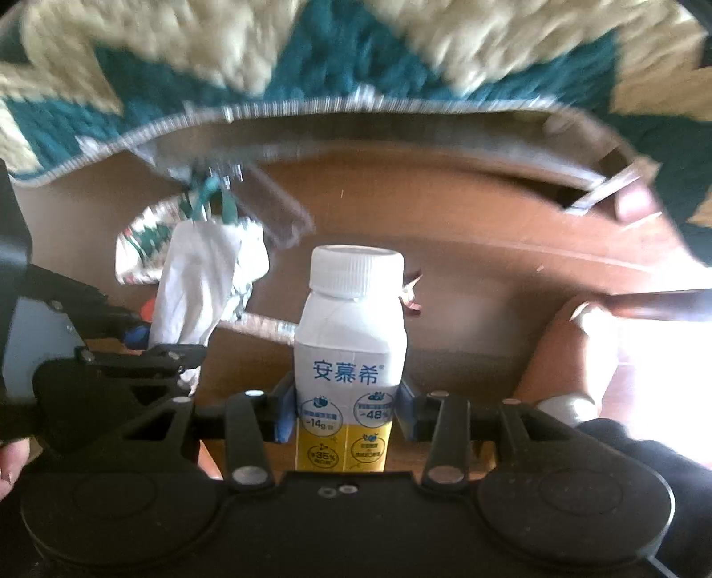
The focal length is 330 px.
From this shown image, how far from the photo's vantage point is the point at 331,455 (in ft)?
0.383

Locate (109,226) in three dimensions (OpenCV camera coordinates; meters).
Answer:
(-0.438, -0.138, 0.479)

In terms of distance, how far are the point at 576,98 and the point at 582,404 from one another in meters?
0.315

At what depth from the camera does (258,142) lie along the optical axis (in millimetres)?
343

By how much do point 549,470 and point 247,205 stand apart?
17.72 inches

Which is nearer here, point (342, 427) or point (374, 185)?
point (342, 427)

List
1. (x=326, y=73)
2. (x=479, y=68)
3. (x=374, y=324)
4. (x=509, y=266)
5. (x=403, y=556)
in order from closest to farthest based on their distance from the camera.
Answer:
1. (x=403, y=556)
2. (x=374, y=324)
3. (x=479, y=68)
4. (x=326, y=73)
5. (x=509, y=266)

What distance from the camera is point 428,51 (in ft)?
0.531

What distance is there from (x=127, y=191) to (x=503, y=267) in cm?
62.4

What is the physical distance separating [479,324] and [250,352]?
12.01 inches

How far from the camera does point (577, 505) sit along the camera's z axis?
4.0 centimetres

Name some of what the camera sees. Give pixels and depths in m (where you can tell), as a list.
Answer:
- long wrapper [263,327]: 0.433 m
- towel [196,289]
- clear plastic tray [276,209]

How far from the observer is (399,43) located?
0.158m

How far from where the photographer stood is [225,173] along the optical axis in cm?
42.7

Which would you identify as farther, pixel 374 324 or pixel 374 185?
pixel 374 185

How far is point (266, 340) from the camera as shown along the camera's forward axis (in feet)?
1.412

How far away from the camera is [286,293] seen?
43.9cm

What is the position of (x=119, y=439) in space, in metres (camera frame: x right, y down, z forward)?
(-0.053, 0.032, 0.057)
